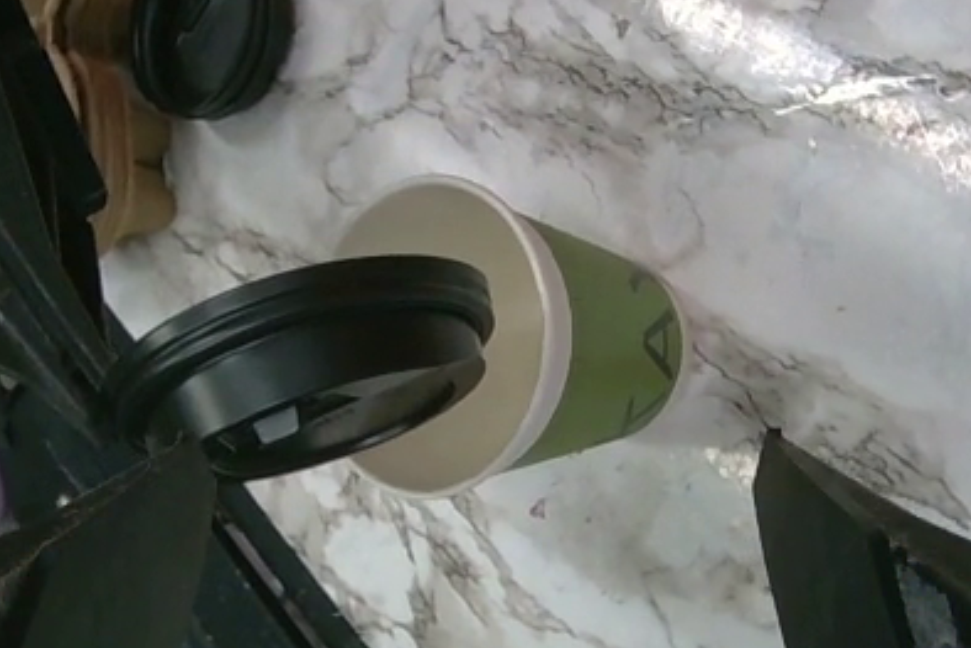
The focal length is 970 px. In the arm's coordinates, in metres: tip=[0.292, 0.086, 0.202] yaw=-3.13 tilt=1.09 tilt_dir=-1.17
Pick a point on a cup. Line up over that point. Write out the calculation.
Cup: at (587, 346)
Going straight down, the gripper lands at: (856, 448)
Gap right in the image: about -0.046 m
Gap up in the image: about 0.030 m
Image right, in the arm's axes = (cos(yaw), sin(yaw)) = (cos(-3.13), sin(-3.13)) = (-1.000, -0.012)
Image up, in the arm's axes = (-sin(yaw), cos(yaw)) = (0.012, -1.000)
Move = gap right * image right + gap up * image up = -0.046 * (-1.000, -0.012) + 0.030 * (0.012, -1.000) = (0.046, -0.029) m
New position = tip + move = (0.292, 0.086) + (0.046, -0.029) = (0.338, 0.057) m
Length of the move = sqrt(0.046^2 + (-0.029)^2) = 0.054 m
Lined up before moving (within 0.02 m)? 0.054 >= 0.02, so no
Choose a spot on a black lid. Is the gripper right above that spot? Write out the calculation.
Black lid: at (306, 365)
Going straight down, the gripper lands at: (856, 448)
Gap right in the image: about -0.050 m
Gap up in the image: about 0.020 m
Image right, in the arm's axes = (cos(yaw), sin(yaw)) = (cos(-3.13), sin(-3.13)) = (-1.000, -0.012)
Image up, in the arm's axes = (-sin(yaw), cos(yaw)) = (0.012, -1.000)
Move = gap right * image right + gap up * image up = -0.050 * (-1.000, -0.012) + 0.020 * (0.012, -1.000) = (0.050, -0.019) m
New position = tip + move = (0.292, 0.086) + (0.050, -0.019) = (0.342, 0.067) m
Length of the move = sqrt(0.050^2 + (-0.019)^2) = 0.053 m
Lined up (within 0.02 m)? 0.053 >= 0.02, so no
